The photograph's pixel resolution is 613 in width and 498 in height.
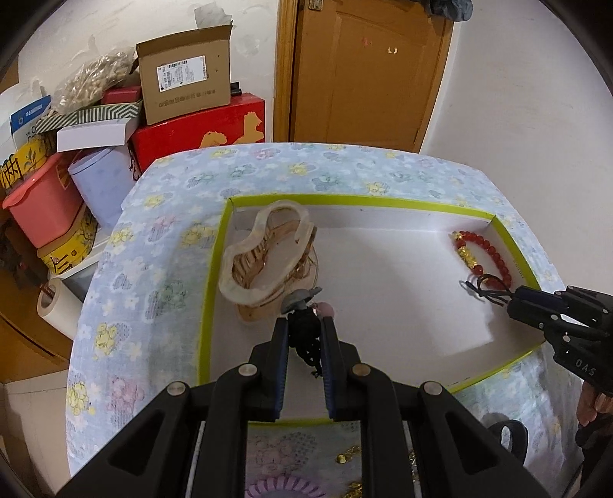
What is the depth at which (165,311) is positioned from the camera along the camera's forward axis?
142 millimetres

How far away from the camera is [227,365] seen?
0.400 feet

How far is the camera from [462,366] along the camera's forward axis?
12.7 centimetres

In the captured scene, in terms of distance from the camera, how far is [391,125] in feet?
3.20

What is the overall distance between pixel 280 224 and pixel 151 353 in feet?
0.41

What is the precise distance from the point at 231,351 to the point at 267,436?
0.06 meters

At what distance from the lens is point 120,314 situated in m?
0.13

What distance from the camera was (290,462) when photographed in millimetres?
92

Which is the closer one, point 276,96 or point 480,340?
point 480,340

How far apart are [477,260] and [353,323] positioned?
157mm

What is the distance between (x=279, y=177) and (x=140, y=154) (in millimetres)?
523

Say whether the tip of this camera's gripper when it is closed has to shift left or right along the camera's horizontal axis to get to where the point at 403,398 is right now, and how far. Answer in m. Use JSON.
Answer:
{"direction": "right", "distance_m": 0.033}

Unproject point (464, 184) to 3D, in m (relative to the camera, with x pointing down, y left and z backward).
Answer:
(-0.126, -0.258, -0.298)

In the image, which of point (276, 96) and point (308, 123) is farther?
point (308, 123)

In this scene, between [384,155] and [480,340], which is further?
[384,155]

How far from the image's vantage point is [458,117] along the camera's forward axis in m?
0.91

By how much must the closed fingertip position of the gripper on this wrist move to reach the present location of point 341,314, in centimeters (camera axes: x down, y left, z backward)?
(-0.1, -2.6, -2.0)

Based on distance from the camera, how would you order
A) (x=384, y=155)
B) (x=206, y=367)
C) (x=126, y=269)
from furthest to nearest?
(x=384, y=155)
(x=126, y=269)
(x=206, y=367)

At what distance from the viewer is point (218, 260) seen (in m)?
0.14

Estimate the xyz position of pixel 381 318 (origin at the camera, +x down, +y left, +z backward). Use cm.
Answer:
(3.7, -5.3, -15.0)

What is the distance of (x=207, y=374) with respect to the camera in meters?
0.10

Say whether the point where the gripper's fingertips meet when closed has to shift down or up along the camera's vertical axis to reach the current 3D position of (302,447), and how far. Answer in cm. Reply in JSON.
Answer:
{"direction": "down", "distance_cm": 6.5}

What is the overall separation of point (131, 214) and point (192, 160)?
115 millimetres

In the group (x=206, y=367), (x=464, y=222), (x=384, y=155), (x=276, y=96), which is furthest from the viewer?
(x=276, y=96)

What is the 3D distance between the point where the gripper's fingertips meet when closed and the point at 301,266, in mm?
34

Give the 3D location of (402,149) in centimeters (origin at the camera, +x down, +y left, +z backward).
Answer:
(-64.8, -56.9, -114.4)

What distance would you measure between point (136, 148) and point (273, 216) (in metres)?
0.60
